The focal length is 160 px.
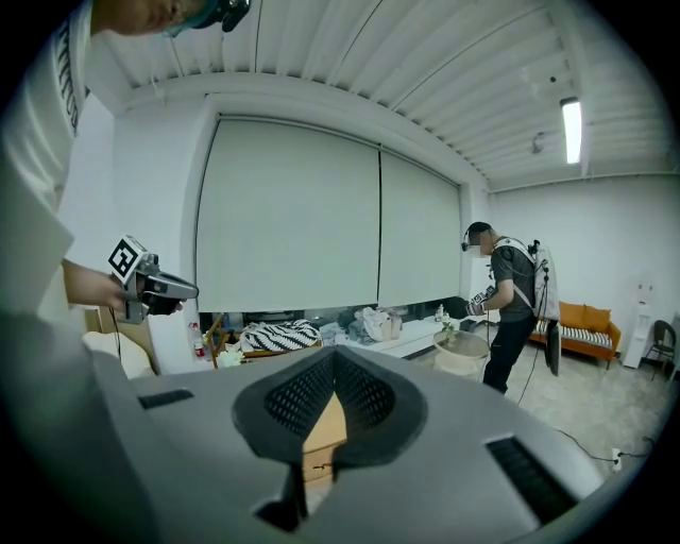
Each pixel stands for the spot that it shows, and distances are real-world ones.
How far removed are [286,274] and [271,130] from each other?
4.671 ft

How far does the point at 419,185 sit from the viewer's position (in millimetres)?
1897

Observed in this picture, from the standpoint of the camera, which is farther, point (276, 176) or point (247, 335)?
point (276, 176)

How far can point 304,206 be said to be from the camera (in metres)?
1.38

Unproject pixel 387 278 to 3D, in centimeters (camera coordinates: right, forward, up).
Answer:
(56.4, 176.4, -10.7)

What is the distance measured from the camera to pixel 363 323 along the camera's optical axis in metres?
1.61

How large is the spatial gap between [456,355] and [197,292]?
1781mm

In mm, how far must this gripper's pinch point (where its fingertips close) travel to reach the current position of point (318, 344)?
1006

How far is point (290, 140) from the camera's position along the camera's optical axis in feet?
4.21

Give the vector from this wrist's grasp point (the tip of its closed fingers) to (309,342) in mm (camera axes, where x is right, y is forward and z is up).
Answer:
(-167, 849, -410)

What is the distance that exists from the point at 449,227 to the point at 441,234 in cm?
28.6

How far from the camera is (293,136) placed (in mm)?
1286

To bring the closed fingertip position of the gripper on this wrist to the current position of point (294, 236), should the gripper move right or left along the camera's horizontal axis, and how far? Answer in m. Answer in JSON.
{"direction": "left", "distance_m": 0.366}

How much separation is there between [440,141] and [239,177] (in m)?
2.54

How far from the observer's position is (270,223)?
1.29m

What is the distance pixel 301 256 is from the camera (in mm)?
1404

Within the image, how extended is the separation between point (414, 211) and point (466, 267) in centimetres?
139.9

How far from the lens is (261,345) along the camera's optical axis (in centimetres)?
85.8

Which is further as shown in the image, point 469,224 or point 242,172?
point 469,224

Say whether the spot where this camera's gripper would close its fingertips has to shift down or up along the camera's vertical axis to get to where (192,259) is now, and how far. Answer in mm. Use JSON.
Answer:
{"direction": "up", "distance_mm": 133}

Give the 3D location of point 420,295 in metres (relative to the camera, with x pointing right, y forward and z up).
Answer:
(1.105, 1.988, -0.353)

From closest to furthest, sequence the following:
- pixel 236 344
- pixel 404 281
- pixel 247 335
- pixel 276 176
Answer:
pixel 236 344 < pixel 247 335 < pixel 276 176 < pixel 404 281

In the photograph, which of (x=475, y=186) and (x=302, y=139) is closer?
(x=302, y=139)

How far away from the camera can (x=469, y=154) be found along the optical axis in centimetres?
175.3

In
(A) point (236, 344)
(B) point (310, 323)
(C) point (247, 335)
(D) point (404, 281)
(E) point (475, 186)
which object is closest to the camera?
(A) point (236, 344)

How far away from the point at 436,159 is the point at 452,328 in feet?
7.12

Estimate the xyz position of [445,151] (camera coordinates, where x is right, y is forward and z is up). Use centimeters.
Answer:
(155.1, 172.9, 169.0)
